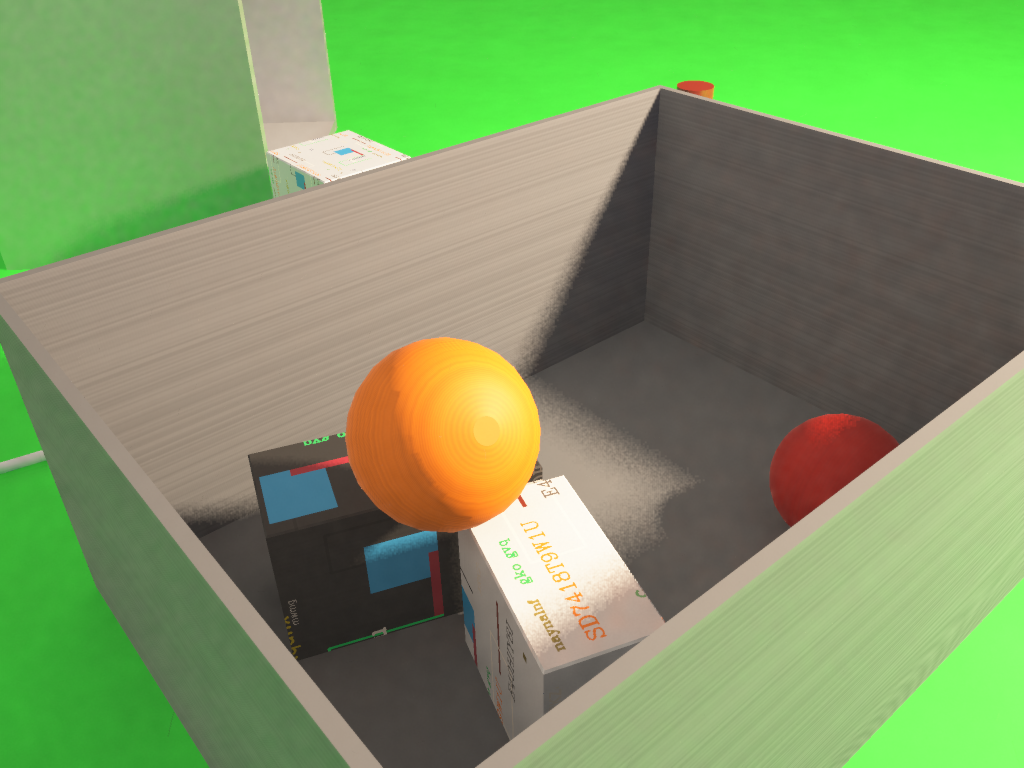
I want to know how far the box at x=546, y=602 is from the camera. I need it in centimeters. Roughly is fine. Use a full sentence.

Seen from the camera, the box at x=546, y=602 lies at a depth of 32 centimeters.

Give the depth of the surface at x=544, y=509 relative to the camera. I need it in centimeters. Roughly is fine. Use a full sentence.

From the lens, the surface at x=544, y=509 is about 36 centimeters away.

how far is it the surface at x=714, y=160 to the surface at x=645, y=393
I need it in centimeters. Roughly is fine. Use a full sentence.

From the surface at x=714, y=160 to the surface at x=645, y=393 it is 15 centimeters.

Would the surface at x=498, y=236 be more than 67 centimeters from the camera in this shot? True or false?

false

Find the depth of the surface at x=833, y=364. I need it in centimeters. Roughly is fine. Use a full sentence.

The camera is separated from the surface at x=833, y=364 by 54 centimeters.

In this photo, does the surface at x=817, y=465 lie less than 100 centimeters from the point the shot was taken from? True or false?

true

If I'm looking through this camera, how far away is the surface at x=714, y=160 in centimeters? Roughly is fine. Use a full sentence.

Along the camera's viewing axis, the surface at x=714, y=160 is 55 centimeters out.

